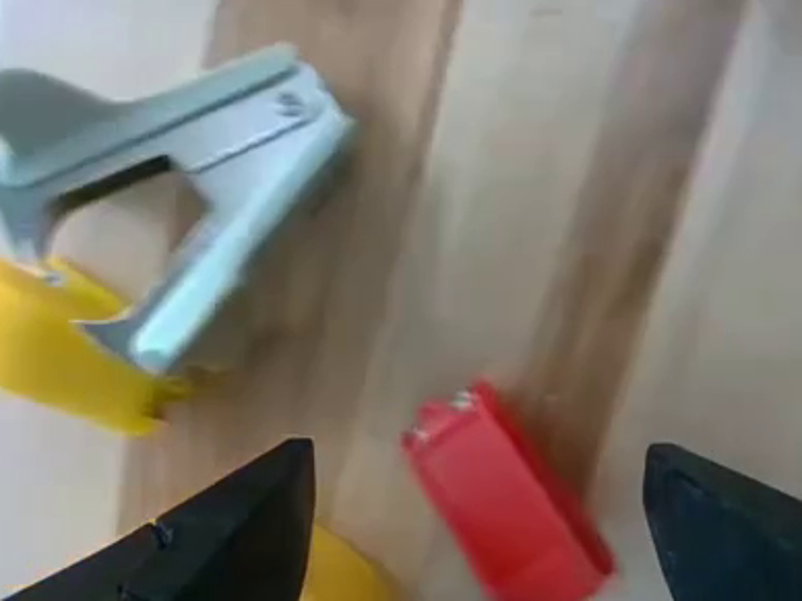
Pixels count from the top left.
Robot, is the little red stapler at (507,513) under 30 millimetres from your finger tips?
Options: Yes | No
Yes

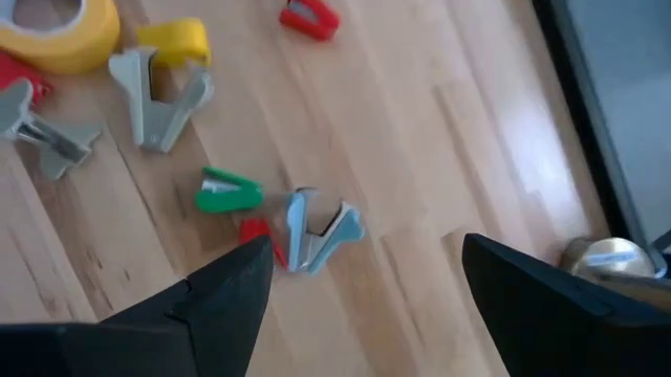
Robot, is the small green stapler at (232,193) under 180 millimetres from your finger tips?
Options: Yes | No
Yes

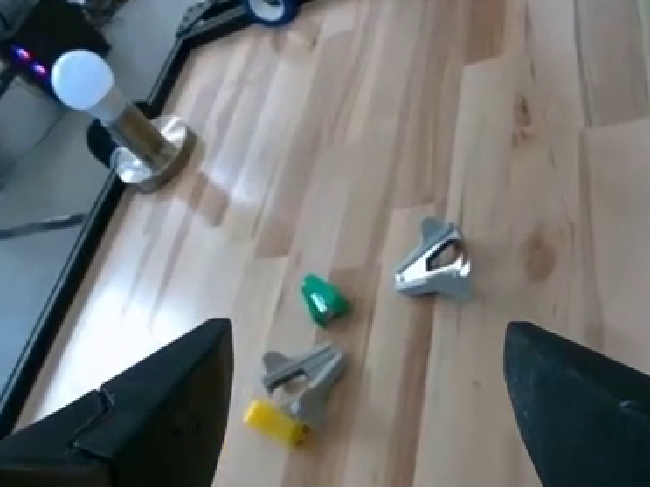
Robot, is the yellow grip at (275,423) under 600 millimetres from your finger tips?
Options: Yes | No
Yes

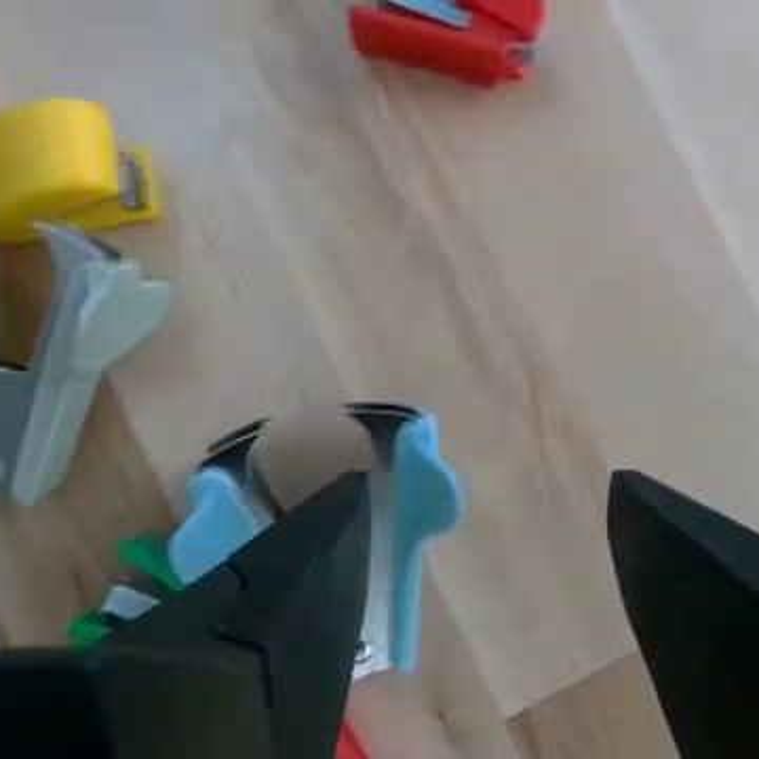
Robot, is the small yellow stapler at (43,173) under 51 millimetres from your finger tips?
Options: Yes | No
No

